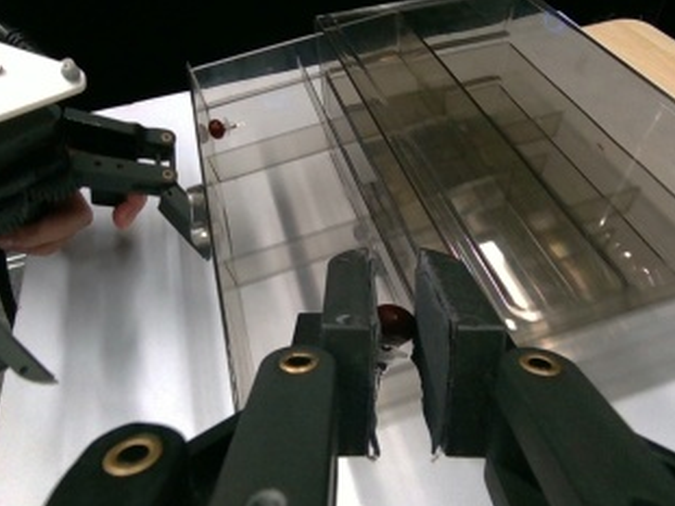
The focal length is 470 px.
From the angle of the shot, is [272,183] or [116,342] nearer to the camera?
[116,342]

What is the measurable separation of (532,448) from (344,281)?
44 millimetres

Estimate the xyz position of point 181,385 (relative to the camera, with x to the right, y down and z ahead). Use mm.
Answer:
(-84, 71, 254)

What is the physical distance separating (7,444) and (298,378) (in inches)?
9.99

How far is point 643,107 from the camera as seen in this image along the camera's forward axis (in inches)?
9.01

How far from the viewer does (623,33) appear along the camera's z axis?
0.427 meters

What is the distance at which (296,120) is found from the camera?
0.325 meters

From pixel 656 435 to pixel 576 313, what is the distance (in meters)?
0.122

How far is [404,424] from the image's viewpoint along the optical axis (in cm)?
22.8

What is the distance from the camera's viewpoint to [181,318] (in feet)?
0.921

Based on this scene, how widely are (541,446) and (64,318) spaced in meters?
0.303

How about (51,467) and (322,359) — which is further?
(51,467)

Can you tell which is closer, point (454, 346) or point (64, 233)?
point (454, 346)

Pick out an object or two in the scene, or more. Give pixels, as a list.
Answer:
- small red bead [396,320]

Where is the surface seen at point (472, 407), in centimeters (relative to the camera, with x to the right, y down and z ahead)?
(2.2, 2.5, 7.7)

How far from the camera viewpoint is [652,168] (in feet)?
0.764

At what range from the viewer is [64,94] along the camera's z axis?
18.4cm

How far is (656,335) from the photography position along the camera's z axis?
0.175 meters
